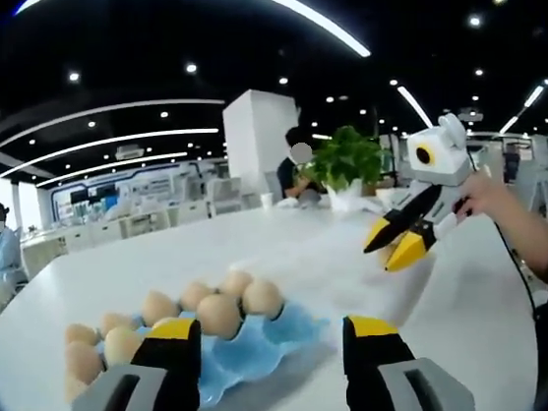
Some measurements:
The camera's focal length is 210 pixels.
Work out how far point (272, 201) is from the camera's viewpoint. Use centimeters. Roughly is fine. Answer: 118cm
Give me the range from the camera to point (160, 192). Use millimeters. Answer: 5593mm
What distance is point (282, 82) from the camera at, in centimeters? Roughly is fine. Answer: 338cm
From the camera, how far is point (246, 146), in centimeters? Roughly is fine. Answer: 360cm
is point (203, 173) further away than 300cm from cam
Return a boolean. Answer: True
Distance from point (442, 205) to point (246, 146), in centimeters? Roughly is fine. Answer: 364cm
